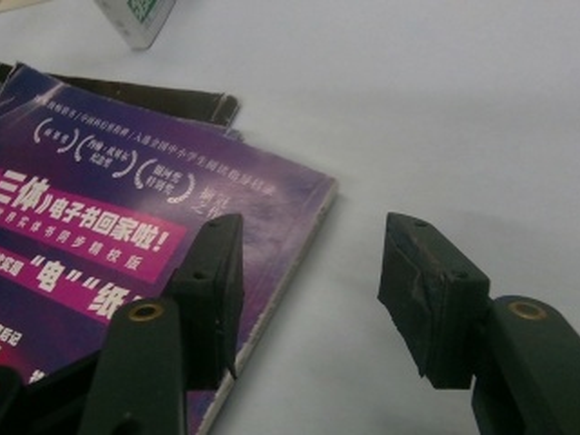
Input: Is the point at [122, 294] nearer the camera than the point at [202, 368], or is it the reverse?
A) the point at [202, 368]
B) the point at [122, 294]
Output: A
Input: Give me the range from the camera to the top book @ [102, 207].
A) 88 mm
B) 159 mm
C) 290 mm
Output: B
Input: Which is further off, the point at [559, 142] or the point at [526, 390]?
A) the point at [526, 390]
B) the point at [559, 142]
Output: B
